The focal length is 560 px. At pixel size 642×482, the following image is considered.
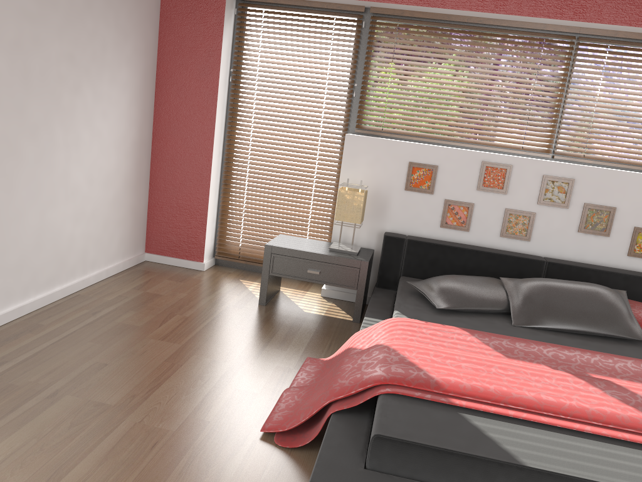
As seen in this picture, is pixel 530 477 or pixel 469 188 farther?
pixel 469 188

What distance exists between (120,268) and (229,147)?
123 centimetres

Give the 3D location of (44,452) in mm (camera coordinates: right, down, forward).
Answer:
(-983, 751, 1979)

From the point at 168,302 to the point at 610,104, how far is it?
3309 millimetres

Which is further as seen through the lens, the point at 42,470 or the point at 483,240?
the point at 483,240

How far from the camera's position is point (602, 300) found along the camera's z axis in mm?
3099

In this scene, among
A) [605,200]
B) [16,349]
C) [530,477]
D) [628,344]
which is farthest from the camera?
[605,200]

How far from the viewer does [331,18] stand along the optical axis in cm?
405

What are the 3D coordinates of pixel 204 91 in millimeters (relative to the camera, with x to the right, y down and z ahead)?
(-870, -1112, 4137)

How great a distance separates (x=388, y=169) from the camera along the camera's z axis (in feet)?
12.8

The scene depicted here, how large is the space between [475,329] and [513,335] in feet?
0.64

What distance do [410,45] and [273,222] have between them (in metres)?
1.69

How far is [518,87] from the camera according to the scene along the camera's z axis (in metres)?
3.96

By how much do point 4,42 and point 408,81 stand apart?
256cm

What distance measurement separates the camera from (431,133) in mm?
4125

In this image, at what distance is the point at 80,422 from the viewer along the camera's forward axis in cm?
218

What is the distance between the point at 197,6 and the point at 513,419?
3.48 m

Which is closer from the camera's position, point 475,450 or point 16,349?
point 475,450

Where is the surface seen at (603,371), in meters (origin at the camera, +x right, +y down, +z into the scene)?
(1.27, 0.59, 2.50)

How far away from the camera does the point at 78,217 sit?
3498 mm

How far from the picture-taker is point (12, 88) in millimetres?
2775

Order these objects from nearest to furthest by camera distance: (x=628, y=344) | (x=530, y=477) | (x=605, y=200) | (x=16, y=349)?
(x=530, y=477) < (x=16, y=349) < (x=628, y=344) < (x=605, y=200)

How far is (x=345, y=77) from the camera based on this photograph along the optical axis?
409 cm
